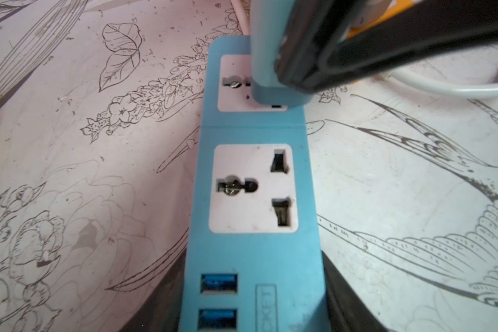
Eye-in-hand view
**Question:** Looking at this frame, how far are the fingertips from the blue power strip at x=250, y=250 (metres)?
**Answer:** 0.030 meters

